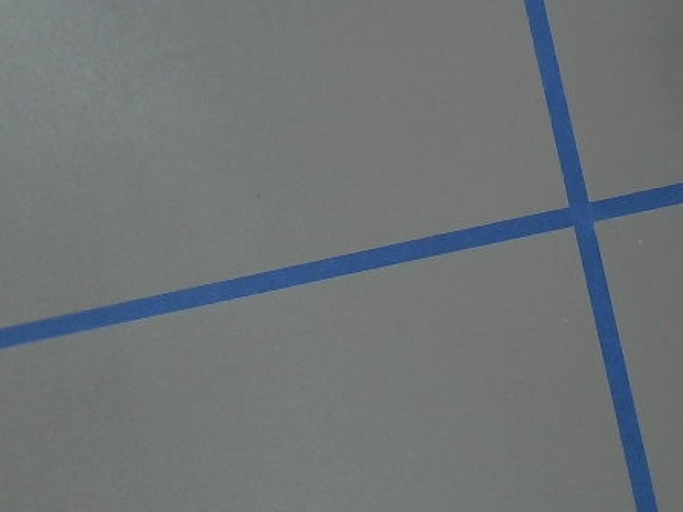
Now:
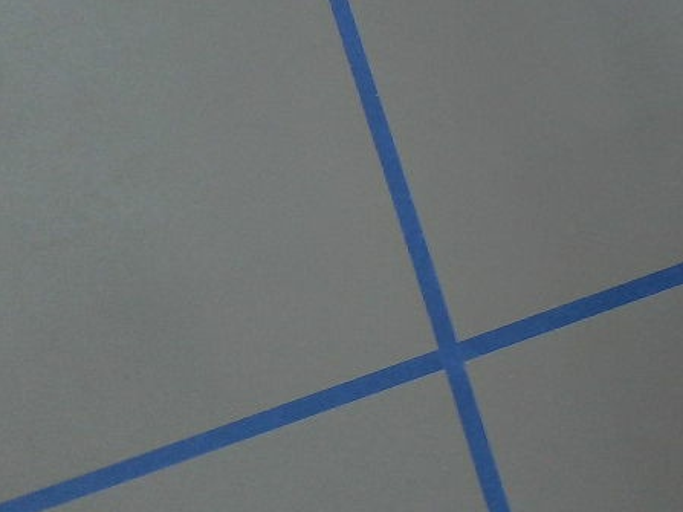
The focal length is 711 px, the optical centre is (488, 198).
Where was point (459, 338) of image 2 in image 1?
[591, 198]
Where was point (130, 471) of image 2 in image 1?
[258, 285]
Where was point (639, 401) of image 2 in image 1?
out of view
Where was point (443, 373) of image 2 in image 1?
[572, 230]
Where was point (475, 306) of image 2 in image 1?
[611, 169]
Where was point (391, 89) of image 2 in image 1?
out of view
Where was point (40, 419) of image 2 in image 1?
[173, 226]
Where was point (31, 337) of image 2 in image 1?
[168, 145]
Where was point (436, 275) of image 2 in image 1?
[575, 134]
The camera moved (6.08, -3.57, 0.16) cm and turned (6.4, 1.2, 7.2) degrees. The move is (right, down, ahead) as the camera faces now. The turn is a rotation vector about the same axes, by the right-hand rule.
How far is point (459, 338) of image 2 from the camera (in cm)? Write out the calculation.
In image 1: (591, 198)
Lens distortion: small
Corrected for the turn = (591, 198) rotated by (-6.4, -1.2, -7.2) degrees = (581, 265)
Parallax in x = 581 - 459 = 122 px
Pixels from centre = 581 - 488 = 93 px
Depth = (focal length * move right - pixels from centre * move ahead) / parallax = (711 * 6.08 - 93 * 0.16) / 122 = (4322.88 - 14.88) / 122 = 4308 / 122 = 35.3 cm
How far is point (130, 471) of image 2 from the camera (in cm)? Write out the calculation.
In image 1: (258, 285)
Lens distortion: small
Corrected for the turn = (258, 285) rotated by (-6.4, -1.2, -7.2) degrees = (254, 398)
Parallax in x = 254 - 130 = 124 px
Pixels from centre = 254 - 488 = -234 px
Depth = (focal length * move right - pixels from centre * move ahead) / parallax = (711 * 6.08 - (-234) * 0.16) / 124 = (4322.88 - (-37.44)) / 124 = 4360.32 / 124 = 35.2 cm
